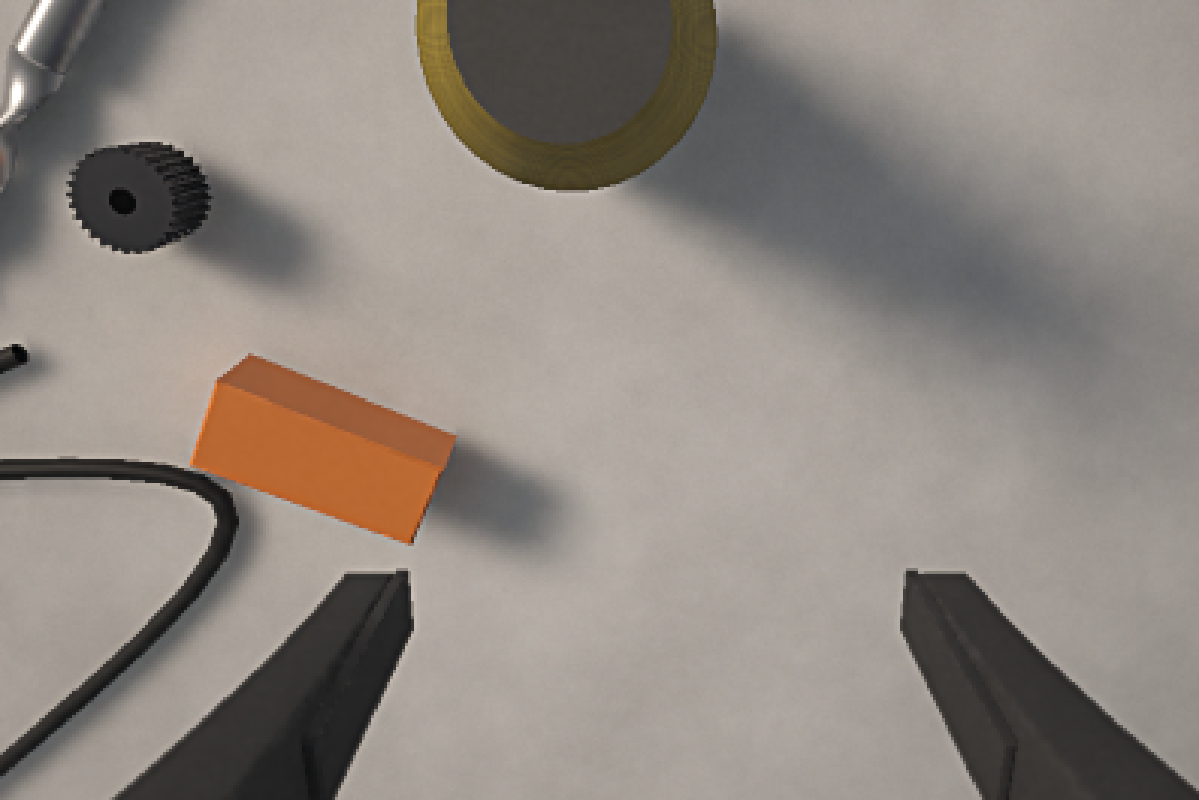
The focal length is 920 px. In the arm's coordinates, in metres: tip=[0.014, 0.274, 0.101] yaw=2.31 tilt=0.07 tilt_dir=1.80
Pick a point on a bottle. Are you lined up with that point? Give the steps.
Bottle: at (566, 28)
Going straight down, the gripper lands at: (621, 311)
Offset right in the image ~ -0.010 m
Offset up in the image ~ 0.070 m
Image right, in the arm's axes = (cos(yaw), sin(yaw)) = (cos(2.31), sin(2.31)) = (-0.674, 0.739)
Image up, in the arm's axes = (-sin(yaw), cos(yaw)) = (-0.739, -0.674)
Move = offset right * image right + offset up * image up = -0.010 * (-0.674, 0.739) + 0.070 * (-0.739, -0.674) = (-0.045, -0.055) m
Target = tip + move = (0.014, 0.274) + (-0.045, -0.055) = (-0.031, 0.219) m
Distance to move = sqrt((-0.045)**2 + (-0.055)**2) = 0.071 m
Lined up (within 0.02 m)? 0.071 >= 0.02, so no
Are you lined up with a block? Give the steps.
Block: at (321, 448)
Going straight down, the gripper lands at: (621, 311)
Offset right in the image ~ -0.083 m
Offset up in the image ~ -0.030 m
Image right, in the arm's axes = (cos(yaw), sin(yaw)) = (cos(2.31), sin(2.31)) = (-0.674, 0.739)
Image up, in the arm's axes = (-sin(yaw), cos(yaw)) = (-0.739, -0.674)
Move = offset right * image right + offset up * image up = -0.083 * (-0.674, 0.739) + (-0.030) * (-0.739, -0.674) = (0.078, -0.041) m
Target = tip + move = (0.014, 0.274) + (0.078, -0.041) = (0.092, 0.233) m
Distance to move = sqrt(0.078**2 + (-0.041)**2) = 0.088 m
Lined up (within 0.02 m)? 0.088 >= 0.02, so no
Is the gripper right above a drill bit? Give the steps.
Drill bit: at (43, 49)
Going straight down, the gripper lands at: (621, 311)
Offset right in the image ~ -0.141 m
Offset up in the image ~ 0.071 m
Image right, in the arm's axes = (cos(yaw), sin(yaw)) = (cos(2.31), sin(2.31)) = (-0.674, 0.739)
Image up, in the arm's axes = (-sin(yaw), cos(yaw)) = (-0.739, -0.674)
Move = offset right * image right + offset up * image up = -0.141 * (-0.674, 0.739) + 0.071 * (-0.739, -0.674) = (0.043, -0.152) m
Target = tip + move = (0.014, 0.274) + (0.043, -0.152) = (0.057, 0.122) m
Distance to move = sqrt(0.043**2 + (-0.152)**2) = 0.158 m
Lined up (within 0.02 m)? 0.158 >= 0.02, so no
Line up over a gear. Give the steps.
Gear: at (155, 185)
Going straight down, the gripper lands at: (621, 311)
Offset right in the image ~ -0.116 m
Offset up in the image ~ 0.039 m
Image right, in the arm's axes = (cos(yaw), sin(yaw)) = (cos(2.31), sin(2.31)) = (-0.674, 0.739)
Image up, in the arm's axes = (-sin(yaw), cos(yaw)) = (-0.739, -0.674)
Move = offset right * image right + offset up * image up = -0.116 * (-0.674, 0.739) + 0.039 * (-0.739, -0.674) = (0.049, -0.112) m
Target = tip + move = (0.014, 0.274) + (0.049, -0.112) = (0.063, 0.162) m
Distance to move = sqrt(0.049**2 + (-0.112)**2) = 0.122 m
Lined up already (within 0.02 m)? 0.122 >= 0.02, so no
